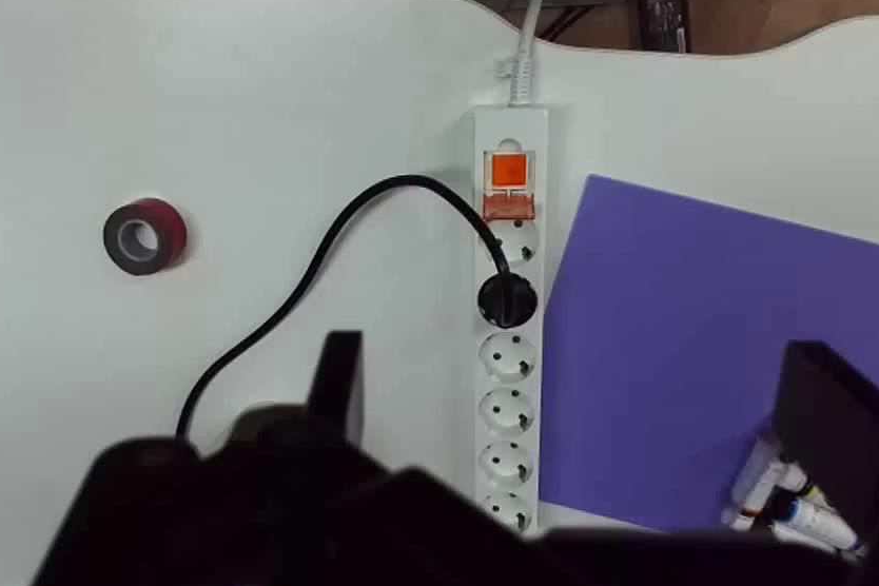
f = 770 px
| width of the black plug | 0.037 metres |
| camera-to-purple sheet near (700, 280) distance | 0.546 metres |
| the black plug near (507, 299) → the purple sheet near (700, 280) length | 0.169 metres |
